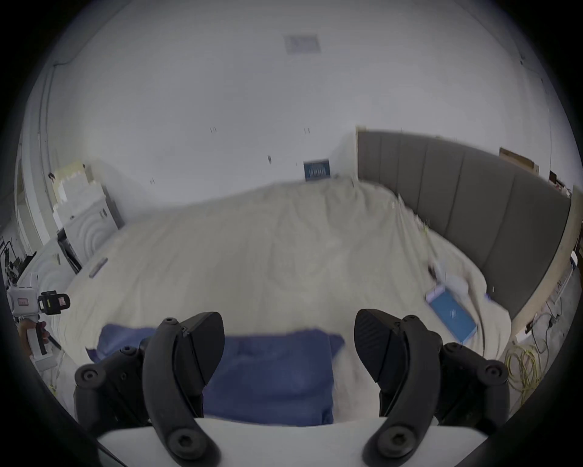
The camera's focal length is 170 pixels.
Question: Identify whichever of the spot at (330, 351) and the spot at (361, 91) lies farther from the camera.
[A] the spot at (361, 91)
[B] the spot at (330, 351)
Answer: [A] the spot at (361, 91)

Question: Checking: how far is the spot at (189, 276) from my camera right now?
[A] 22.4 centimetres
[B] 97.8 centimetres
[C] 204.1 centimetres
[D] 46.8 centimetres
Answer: [D] 46.8 centimetres

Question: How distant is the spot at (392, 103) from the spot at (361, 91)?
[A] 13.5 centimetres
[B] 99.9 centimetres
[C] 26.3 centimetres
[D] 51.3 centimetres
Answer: [C] 26.3 centimetres

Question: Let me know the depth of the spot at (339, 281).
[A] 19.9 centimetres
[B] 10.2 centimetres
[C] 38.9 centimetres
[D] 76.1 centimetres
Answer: [C] 38.9 centimetres

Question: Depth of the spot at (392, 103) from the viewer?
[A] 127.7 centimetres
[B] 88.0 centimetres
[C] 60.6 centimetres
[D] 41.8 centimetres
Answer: [B] 88.0 centimetres

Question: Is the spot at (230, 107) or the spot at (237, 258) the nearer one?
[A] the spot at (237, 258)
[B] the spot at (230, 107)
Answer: [A] the spot at (237, 258)

